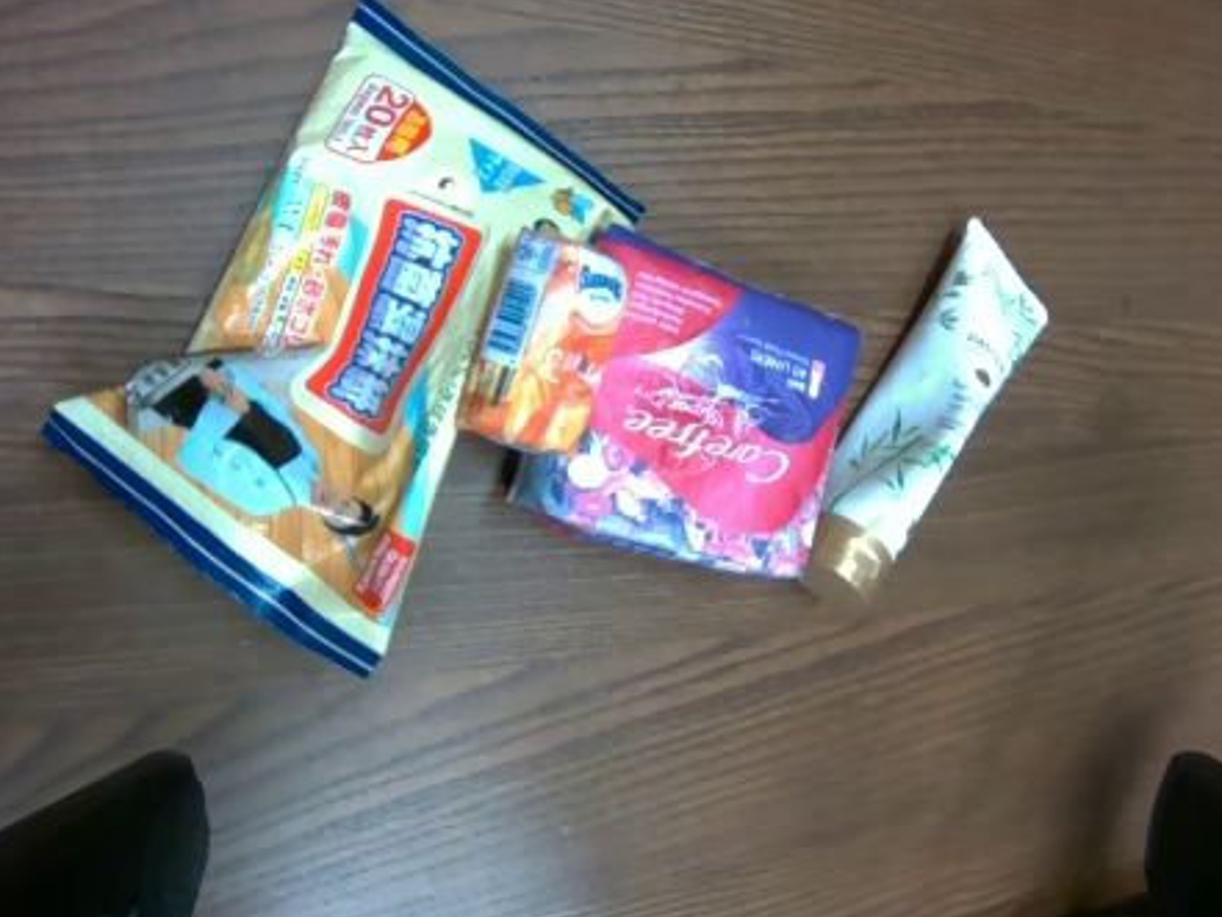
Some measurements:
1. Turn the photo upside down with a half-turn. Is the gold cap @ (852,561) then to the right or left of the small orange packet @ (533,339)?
Left
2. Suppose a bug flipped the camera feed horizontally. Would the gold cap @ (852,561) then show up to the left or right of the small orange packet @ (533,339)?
Left
